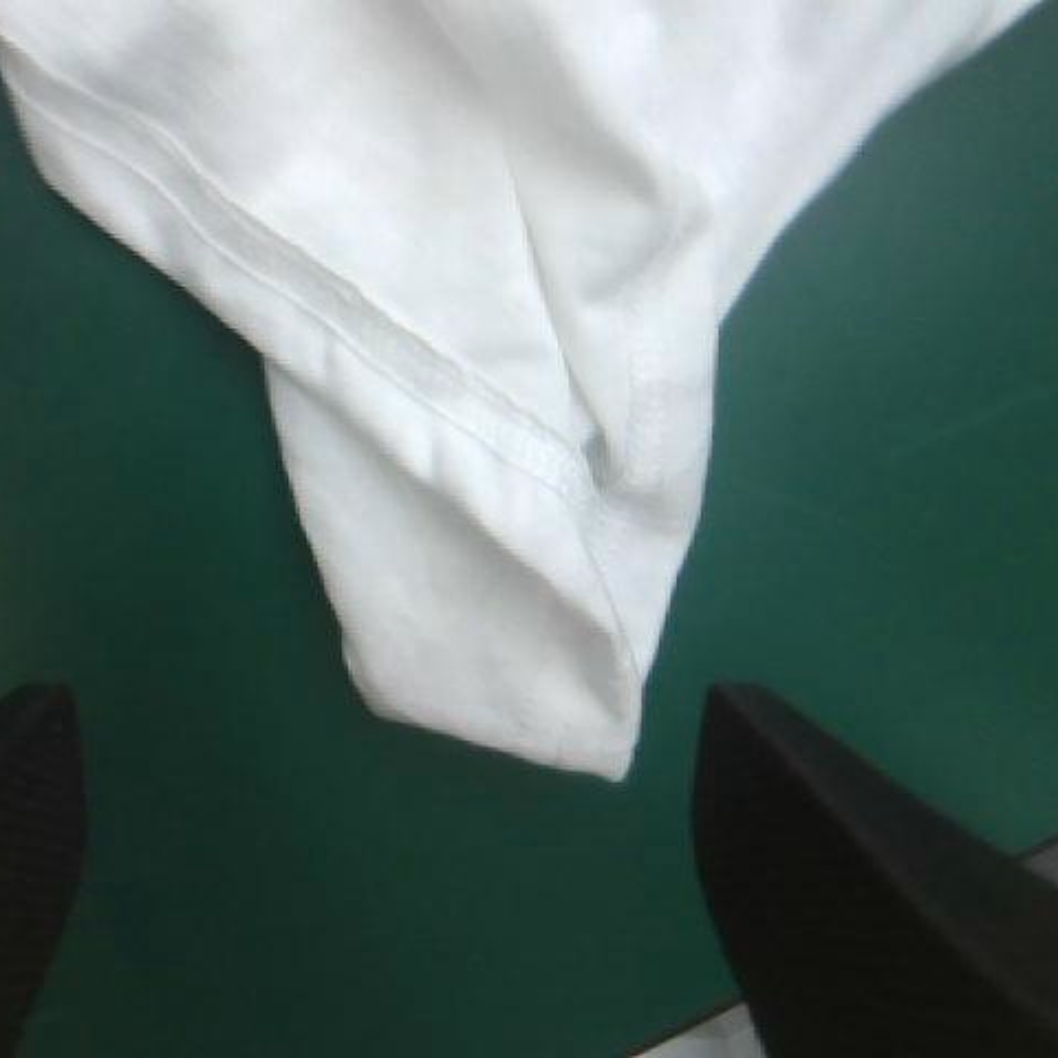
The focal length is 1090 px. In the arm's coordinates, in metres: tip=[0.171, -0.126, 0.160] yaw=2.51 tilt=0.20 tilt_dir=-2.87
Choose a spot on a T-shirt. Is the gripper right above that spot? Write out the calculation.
T-shirt: at (463, 331)
Going straight down, the gripper lands at: (344, 573)
Offset right in the picture ≈ 0.022 m
Offset up in the picture ≈ 0.041 m
Picture right, in the arm's axes = (cos(yaw), sin(yaw)) = (cos(2.51), sin(2.51)) = (-0.807, 0.590)
Picture up, in the arm's axes = (-sin(yaw), cos(yaw)) = (-0.590, -0.807)
Move = offset right × picture right + offset up × picture up = 0.022 × (-0.807, 0.590) + 0.041 × (-0.590, -0.807) = (-0.042, -0.020) m
New position = tip + move = (0.171, -0.126) + (-0.042, -0.020) = (0.129, -0.146) m
Distance to move = √((-0.042)² + (-0.020)²) = 0.047 m
Lined up (within 0.02 m)? 0.047 ≥ 0.02, so no
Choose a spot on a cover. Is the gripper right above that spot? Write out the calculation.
Cover: at (419, 497)
Going straight down, the gripper lands at: (344, 573)
Offset right in the picture ≈ 0.013 m
Offset up in the picture ≈ 0.012 m
Picture right, in the arm's axes = (cos(yaw), sin(yaw)) = (cos(2.51), sin(2.51)) = (-0.807, 0.590)
Picture up, in the arm's axes = (-sin(yaw), cos(yaw)) = (-0.590, -0.807)
Move = offset right × picture right + offset up × picture up = 0.013 × (-0.807, 0.590) + 0.012 × (-0.590, -0.807) = (-0.018, -0.002) m
New position = tip + move = (0.171, -0.126) + (-0.018, -0.002) = (0.153, -0.128) m
Distance to move = √((-0.018)² + (-0.002)²) = 0.018 m
Lined up (within 0.02 m)? 0.018 < 0.02, so yes
